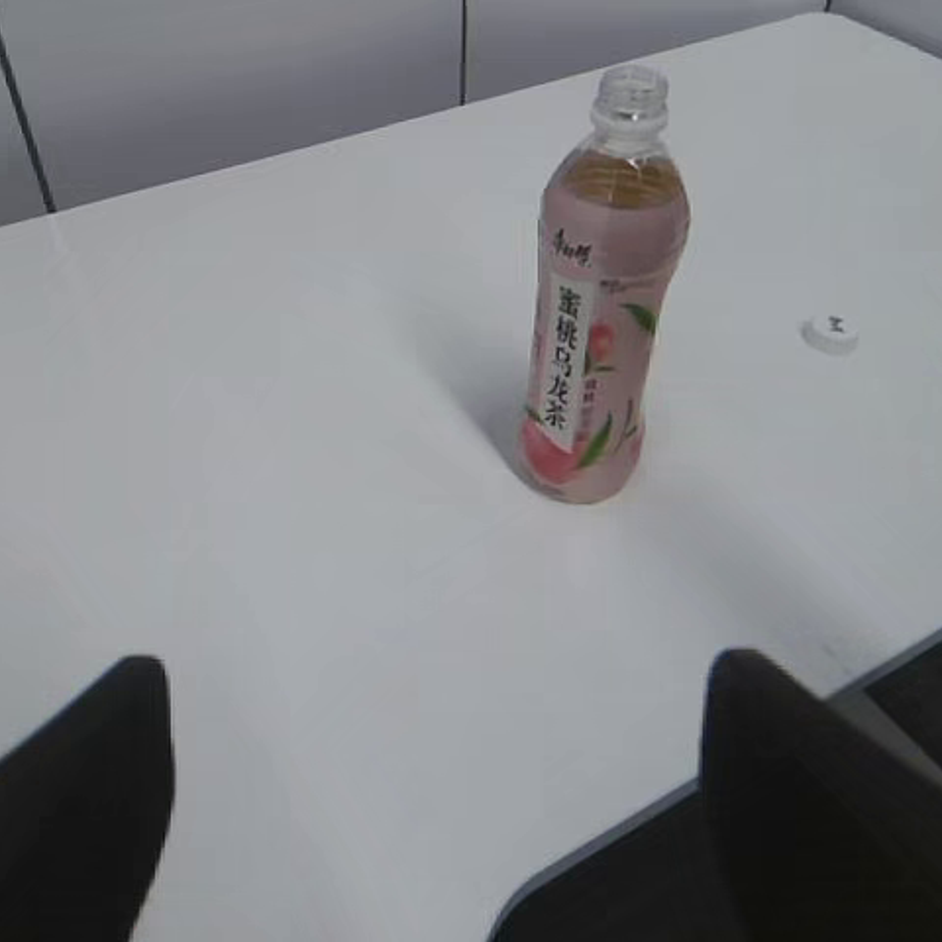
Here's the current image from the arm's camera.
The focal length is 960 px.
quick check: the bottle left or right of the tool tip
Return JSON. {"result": "right"}
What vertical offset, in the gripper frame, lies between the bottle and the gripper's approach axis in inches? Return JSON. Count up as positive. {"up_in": 0.7}
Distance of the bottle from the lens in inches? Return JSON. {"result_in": 15.0}
